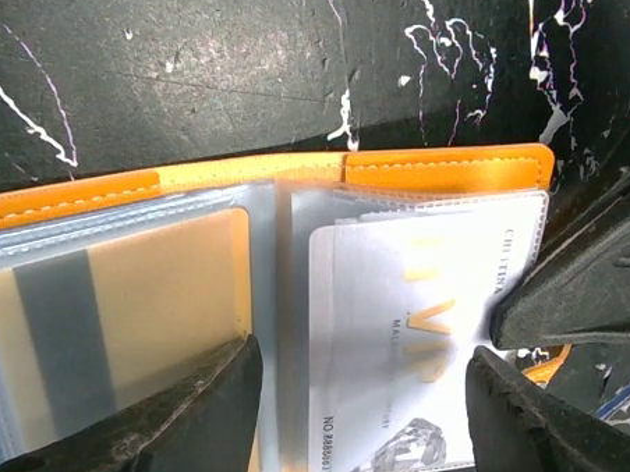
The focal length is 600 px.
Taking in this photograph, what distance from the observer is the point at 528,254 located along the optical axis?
14.6 centimetres

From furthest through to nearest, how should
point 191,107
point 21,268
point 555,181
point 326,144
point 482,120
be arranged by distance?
point 555,181, point 482,120, point 326,144, point 191,107, point 21,268

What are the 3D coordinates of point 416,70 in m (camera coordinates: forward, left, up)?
(0.155, -0.026, 0.042)

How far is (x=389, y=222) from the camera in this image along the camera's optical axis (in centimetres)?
13.5

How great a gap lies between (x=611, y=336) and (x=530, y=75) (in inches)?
3.13

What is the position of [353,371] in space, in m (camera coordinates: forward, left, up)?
(0.150, -0.010, -0.034)

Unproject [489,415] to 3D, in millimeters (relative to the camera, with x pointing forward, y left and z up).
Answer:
(111, -34, -34)

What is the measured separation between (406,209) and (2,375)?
0.086m

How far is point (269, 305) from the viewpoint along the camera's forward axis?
0.473 ft

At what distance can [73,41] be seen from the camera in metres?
0.113

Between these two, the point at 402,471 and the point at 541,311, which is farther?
the point at 402,471

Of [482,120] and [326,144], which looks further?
[482,120]

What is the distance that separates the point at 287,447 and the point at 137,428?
0.260 feet

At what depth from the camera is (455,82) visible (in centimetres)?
16.3

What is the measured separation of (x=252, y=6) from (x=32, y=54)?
0.043 m

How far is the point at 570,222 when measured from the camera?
150 millimetres

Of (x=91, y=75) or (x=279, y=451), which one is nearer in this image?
(x=91, y=75)

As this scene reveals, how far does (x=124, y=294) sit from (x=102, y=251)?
10 mm

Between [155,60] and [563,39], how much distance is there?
0.122 meters

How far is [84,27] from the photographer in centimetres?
11.3

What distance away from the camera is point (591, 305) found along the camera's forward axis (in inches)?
5.86

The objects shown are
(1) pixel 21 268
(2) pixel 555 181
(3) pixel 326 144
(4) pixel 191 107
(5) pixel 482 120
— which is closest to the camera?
(1) pixel 21 268

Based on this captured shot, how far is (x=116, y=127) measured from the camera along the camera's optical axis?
123 mm
